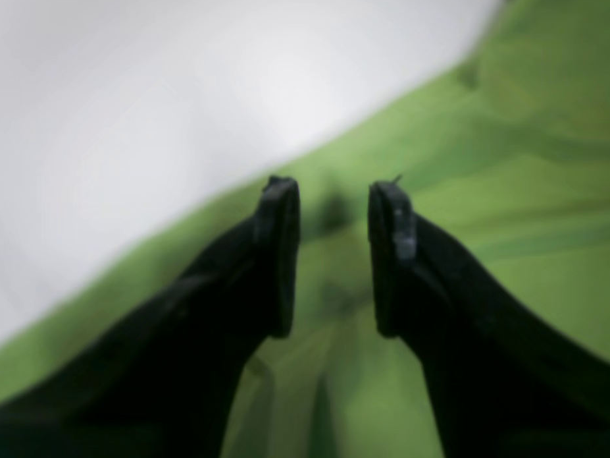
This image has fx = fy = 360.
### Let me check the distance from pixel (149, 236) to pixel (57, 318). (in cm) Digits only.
5.3

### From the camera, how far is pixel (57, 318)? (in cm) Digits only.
17.3

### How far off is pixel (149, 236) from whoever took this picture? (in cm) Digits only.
18.1

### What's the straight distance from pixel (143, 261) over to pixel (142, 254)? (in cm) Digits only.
0.4

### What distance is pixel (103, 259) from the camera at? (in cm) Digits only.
17.9

